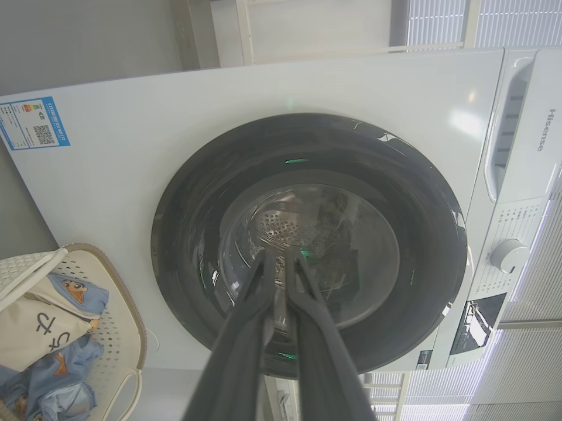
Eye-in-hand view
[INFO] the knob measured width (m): 0.054
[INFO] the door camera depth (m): 0.393
